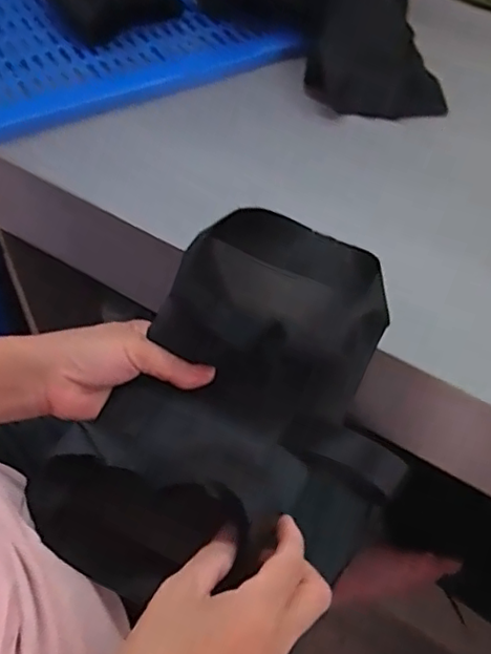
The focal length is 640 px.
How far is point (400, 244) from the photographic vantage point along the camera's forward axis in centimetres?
64.5

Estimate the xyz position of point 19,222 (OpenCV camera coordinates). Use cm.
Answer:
(-25.6, -11.8, 72.9)

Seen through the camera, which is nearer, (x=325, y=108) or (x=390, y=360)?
(x=390, y=360)

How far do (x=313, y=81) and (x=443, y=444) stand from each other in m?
0.428

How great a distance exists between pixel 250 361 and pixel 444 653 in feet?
2.160

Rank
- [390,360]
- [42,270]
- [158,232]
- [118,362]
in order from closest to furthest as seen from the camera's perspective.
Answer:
[118,362] < [390,360] < [158,232] < [42,270]

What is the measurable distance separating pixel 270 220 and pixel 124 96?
0.338 m

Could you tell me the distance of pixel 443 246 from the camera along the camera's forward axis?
633 mm

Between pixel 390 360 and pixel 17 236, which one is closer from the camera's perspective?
pixel 390 360

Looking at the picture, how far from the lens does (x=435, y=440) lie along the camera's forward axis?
0.557 metres

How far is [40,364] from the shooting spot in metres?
0.418

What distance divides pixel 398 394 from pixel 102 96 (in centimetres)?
45.8

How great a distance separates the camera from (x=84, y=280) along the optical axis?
2.412ft

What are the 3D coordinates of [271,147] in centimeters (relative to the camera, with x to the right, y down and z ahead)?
(2.8, -19.6, 71.9)

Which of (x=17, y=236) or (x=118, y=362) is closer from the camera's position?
(x=118, y=362)

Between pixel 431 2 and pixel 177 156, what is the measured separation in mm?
460

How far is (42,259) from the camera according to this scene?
2.469 ft

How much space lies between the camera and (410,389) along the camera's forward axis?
0.537m

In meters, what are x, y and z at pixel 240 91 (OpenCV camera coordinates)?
(-0.006, -0.266, 0.748)

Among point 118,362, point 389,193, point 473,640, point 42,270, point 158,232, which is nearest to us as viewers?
point 118,362

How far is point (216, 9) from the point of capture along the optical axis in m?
0.801

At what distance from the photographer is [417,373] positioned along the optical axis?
0.522 meters

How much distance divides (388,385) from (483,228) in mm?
197
